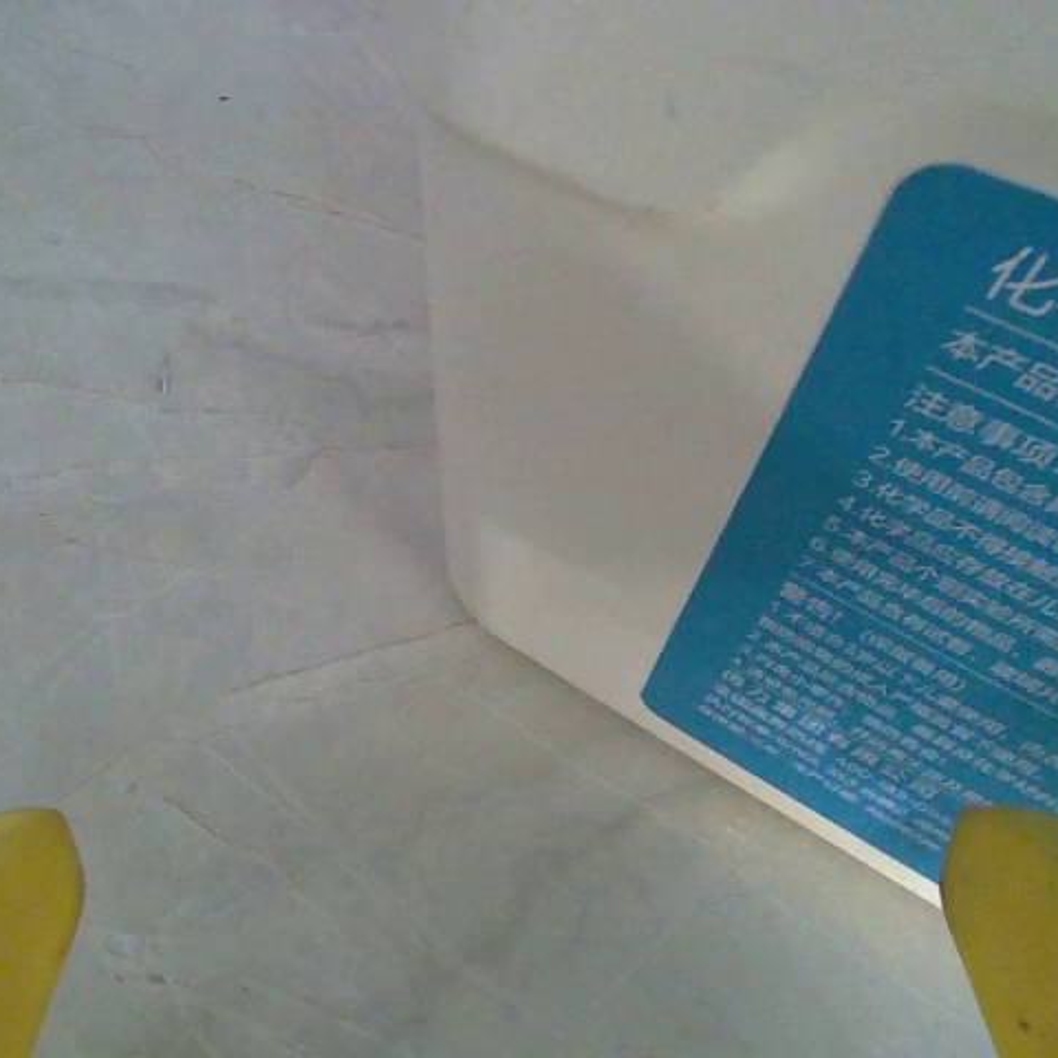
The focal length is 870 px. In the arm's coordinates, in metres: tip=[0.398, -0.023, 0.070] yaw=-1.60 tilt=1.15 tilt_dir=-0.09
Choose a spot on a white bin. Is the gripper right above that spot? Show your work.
White bin: pixel (660, 177)
Where the gripper would land: (471, 970)
Gap right in the image ≈ 0.006 m
Gap up in the image ≈ 0.036 m
Image right, in the arm's axes = (cos(yaw), sin(yaw)) = (cos(-1.60), sin(-1.60)) = (-0.029, -1.000)
Image up, in the arm's axes = (-sin(yaw), cos(yaw)) = (1.000, -0.029)
Move = gap right * image right + gap up * image up = 0.006 * (-0.029, -1.000) + 0.036 * (1.000, -0.029) = (0.036, -0.007) m
Goal = tip + move = (0.398, -0.023) + (0.036, -0.007) = (0.434, -0.030) m
Length of the move = sqrt(0.036^2 + (-0.007)^2) = 0.037 m
Lined up (within 0.02 m)? 0.037 >= 0.02, so no
